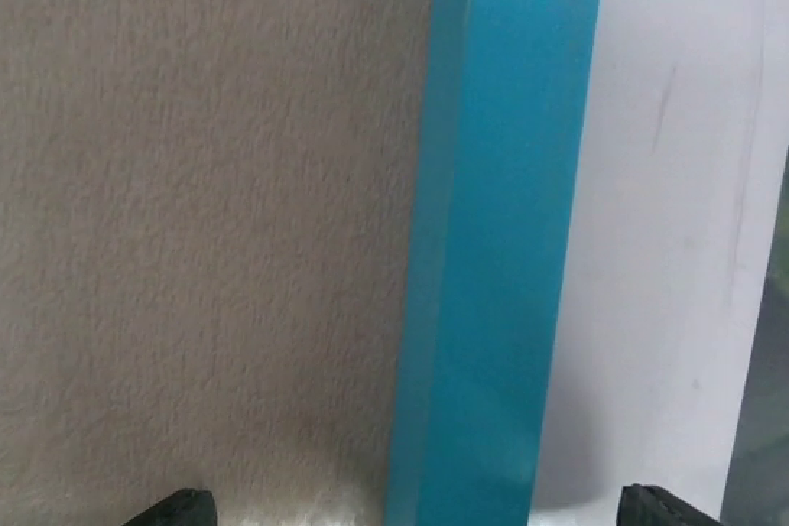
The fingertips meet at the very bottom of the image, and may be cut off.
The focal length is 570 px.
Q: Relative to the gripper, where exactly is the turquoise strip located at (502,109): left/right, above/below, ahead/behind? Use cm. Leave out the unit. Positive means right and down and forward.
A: [1, -7, 0]
